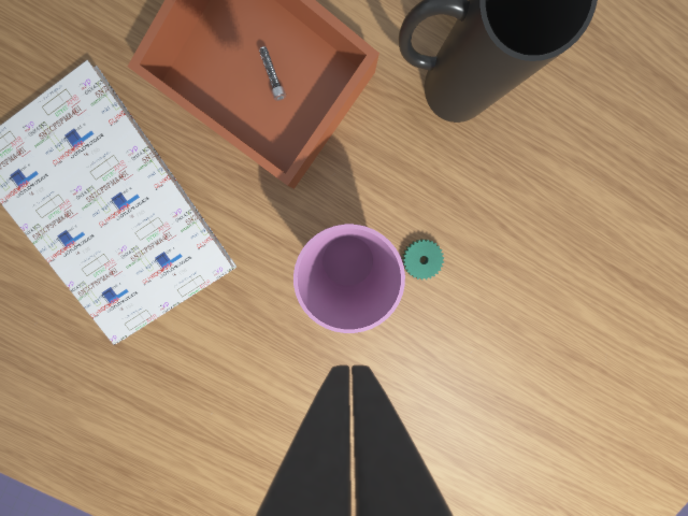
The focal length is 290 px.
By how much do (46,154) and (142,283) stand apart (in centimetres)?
14.9

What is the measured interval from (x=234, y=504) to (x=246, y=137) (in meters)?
0.42

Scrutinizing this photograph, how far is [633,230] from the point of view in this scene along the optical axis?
0.966 feet

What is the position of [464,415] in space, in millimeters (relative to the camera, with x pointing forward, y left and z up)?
(328, -139, -181)

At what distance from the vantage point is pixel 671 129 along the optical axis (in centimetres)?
27.9

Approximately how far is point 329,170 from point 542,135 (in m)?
0.21

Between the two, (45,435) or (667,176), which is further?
(45,435)

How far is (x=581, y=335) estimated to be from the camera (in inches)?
12.30

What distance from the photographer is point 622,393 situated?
0.32m

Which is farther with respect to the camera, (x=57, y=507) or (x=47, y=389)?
(x=57, y=507)

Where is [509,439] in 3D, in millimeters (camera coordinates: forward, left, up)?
(333, -192, -211)

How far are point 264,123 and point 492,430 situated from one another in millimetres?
417

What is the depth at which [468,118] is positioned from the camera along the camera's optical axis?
0.27m

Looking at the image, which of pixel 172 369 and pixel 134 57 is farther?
pixel 172 369

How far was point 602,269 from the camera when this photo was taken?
30.1 centimetres

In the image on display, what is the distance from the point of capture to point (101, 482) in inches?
13.50

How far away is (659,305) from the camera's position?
30.7cm
